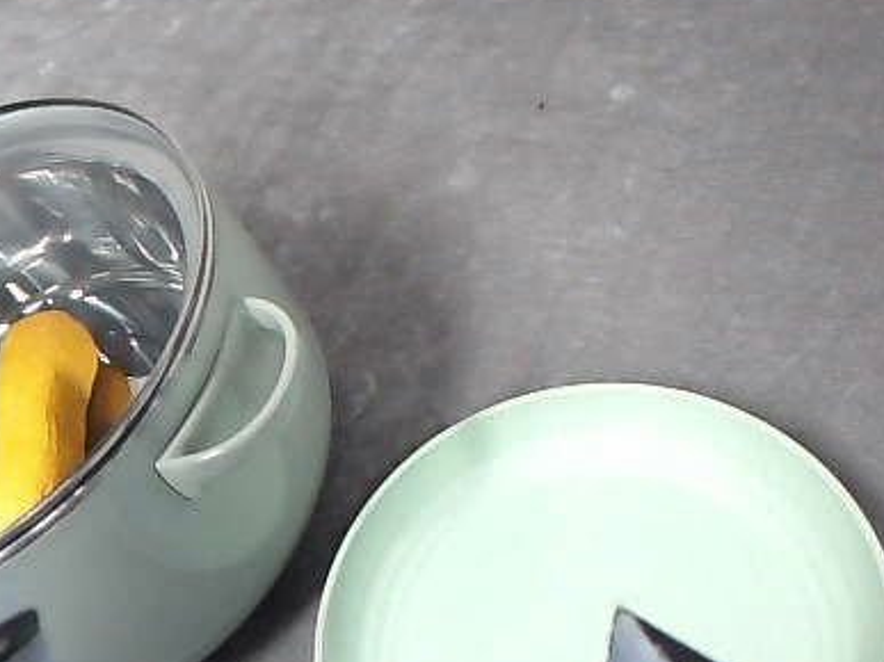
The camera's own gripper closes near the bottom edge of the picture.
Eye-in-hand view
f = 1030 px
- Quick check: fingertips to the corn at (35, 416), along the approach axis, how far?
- Approx. 28.8 centimetres.
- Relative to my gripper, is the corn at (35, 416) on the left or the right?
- Hmm, left.
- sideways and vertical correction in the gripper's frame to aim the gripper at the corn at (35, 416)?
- You'd move 12.2 centimetres to the left and 7.5 centimetres down.
